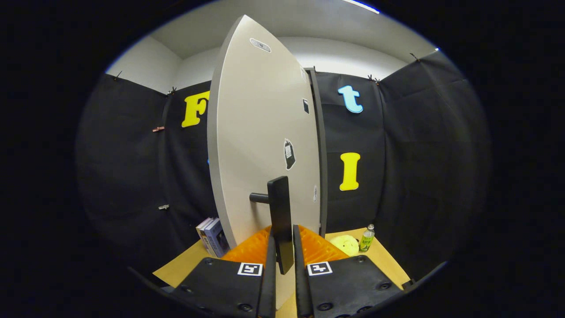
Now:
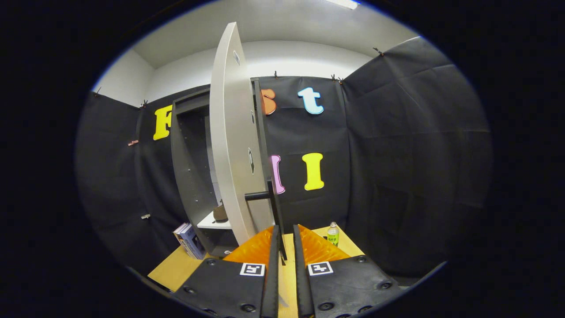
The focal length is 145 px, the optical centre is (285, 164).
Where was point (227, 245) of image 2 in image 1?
hidden
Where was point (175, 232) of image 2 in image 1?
[198, 228]
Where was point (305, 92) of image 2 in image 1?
[345, 89]
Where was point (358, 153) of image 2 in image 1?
[394, 156]
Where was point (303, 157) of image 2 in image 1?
[342, 156]
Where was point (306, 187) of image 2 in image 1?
[341, 187]
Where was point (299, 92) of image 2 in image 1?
[339, 90]
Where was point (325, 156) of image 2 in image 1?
[362, 157]
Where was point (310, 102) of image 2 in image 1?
[350, 100]
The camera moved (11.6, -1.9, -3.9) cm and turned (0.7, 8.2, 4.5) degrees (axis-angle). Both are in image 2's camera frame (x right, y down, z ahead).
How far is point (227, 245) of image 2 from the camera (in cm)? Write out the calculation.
Same point in image 1: hidden, so can't triangulate
Estimated depth: about 60.8 cm
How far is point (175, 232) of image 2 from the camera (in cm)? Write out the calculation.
Same point in image 1: (198, 228)
Lens distortion: too large to triangulate
Estimated depth: about 51.3 cm
